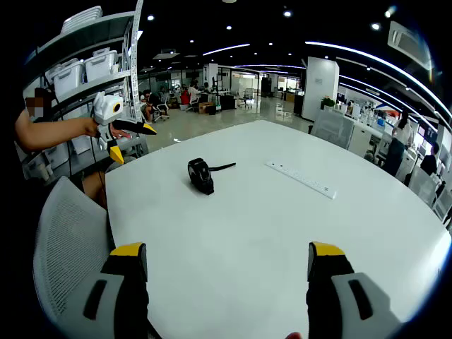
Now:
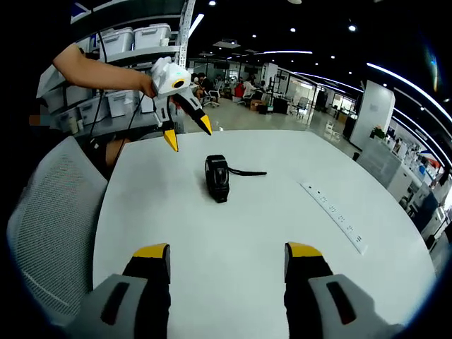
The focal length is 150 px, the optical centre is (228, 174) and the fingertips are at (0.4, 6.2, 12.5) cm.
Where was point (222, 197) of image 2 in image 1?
[210, 189]
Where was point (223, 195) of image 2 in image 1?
[210, 187]
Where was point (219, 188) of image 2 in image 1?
[206, 183]
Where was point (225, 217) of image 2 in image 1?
[215, 208]
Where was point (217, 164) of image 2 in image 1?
[199, 165]
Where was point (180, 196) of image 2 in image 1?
[174, 201]
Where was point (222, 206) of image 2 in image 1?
[210, 199]
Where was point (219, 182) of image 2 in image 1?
[205, 178]
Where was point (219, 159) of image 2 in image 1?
[199, 161]
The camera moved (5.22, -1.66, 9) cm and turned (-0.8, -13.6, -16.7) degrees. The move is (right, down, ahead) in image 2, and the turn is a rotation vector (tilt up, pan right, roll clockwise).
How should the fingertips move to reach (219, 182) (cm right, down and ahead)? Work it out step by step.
Same point in image 1: (205, 178)
Lens distortion: small
Corrected for the turn = (205, 178) rotated by (0.8, 13.6, 16.7) degrees = (240, 174)
Disparity in x = 240 - 219 = 21 px
Pixels from centre = 240 - 228 = 12 px
Depth = (focal length * move right - pixels from centre * move ahead) / disparity = (150 * 5.22 - 12 * 9) / 21 = (783 - 108) / 21 = 675 / 21 = 32.1 cm
Right of the camera = (x - centre x) * depth / focal length = (219 - 228) * 32.1 / 150 = -1.9 cm
Down from the camera = (y - centre y) * depth / focal length = (182 - 174) * 32.1 / 150 = 1.7 cm
From the fingertips = (right, down, depth) - fingertips = (-1.9, 1.7, 32.1) - (0.4, 6.2, 12.5) = (-2.3, -4.5, 19.6) cm
Between the fingers? no
